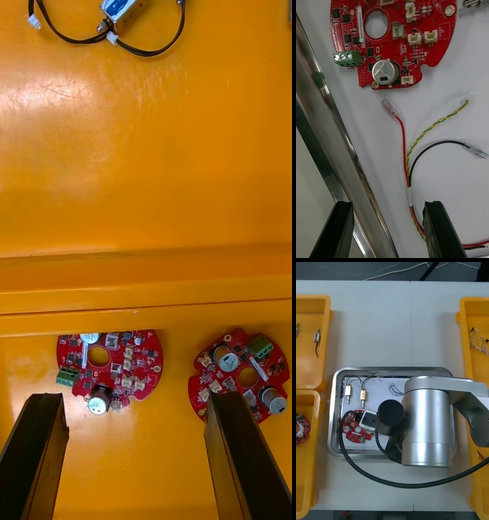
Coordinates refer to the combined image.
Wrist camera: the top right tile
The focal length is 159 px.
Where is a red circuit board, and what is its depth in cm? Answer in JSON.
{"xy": [392, 40], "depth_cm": 11.3}
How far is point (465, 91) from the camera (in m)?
0.127
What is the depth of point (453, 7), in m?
0.100
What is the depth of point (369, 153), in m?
0.148
